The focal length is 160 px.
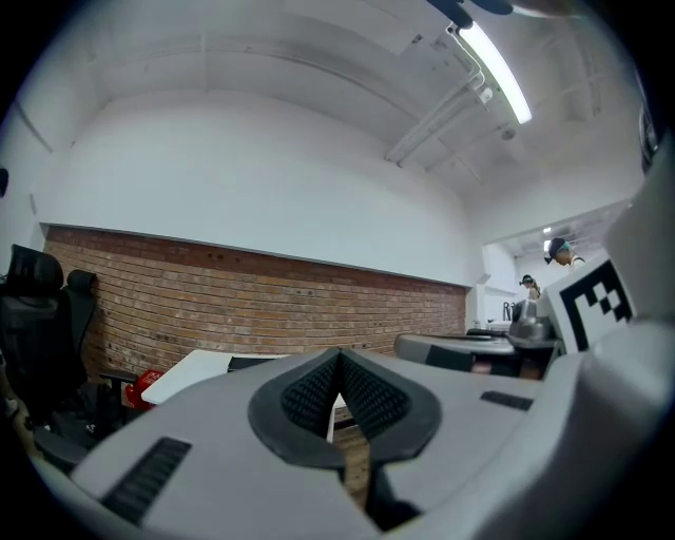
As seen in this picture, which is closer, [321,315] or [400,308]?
[321,315]

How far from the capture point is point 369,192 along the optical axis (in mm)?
1402

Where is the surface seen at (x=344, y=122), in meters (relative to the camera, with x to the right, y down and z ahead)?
(0.083, -1.719, 1.466)

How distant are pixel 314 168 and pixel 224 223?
2.737ft

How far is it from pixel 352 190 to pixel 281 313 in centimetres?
117.2

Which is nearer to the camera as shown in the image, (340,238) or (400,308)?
(340,238)

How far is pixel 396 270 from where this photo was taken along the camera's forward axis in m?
1.378

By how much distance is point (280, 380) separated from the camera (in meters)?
0.063

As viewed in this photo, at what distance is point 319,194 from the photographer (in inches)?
46.03

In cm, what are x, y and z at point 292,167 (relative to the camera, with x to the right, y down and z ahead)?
(-35.3, -81.4, 110.9)

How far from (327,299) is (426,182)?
83.21 inches

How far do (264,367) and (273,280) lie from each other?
1.077 metres

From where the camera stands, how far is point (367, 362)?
0.279 feet

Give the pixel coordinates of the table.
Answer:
[194, 372]

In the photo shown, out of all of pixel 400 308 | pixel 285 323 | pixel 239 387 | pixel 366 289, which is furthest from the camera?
pixel 400 308

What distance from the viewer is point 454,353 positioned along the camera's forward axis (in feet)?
0.293

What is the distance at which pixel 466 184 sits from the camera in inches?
84.37

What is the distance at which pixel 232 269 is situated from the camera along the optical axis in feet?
3.162
